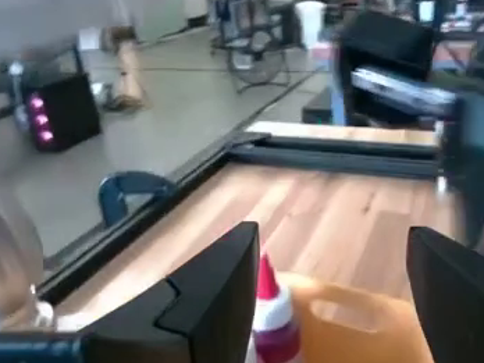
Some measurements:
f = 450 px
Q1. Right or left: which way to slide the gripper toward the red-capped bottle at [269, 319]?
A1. left

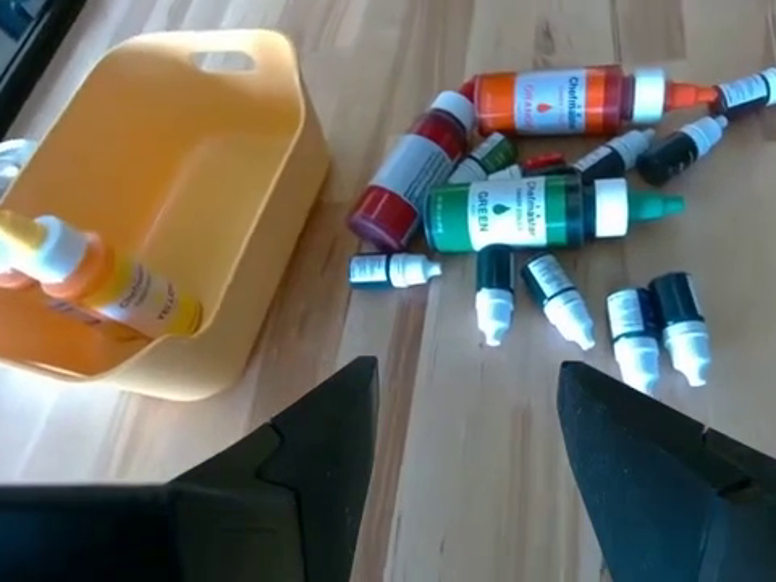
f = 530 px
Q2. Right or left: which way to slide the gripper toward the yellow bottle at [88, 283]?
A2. left

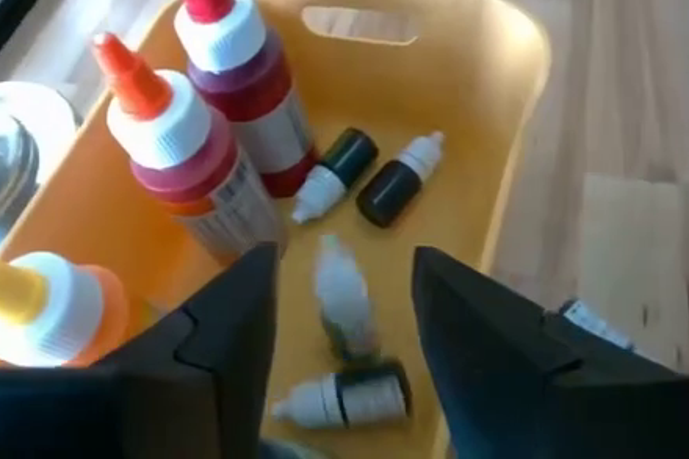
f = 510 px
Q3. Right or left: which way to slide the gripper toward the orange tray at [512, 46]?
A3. right

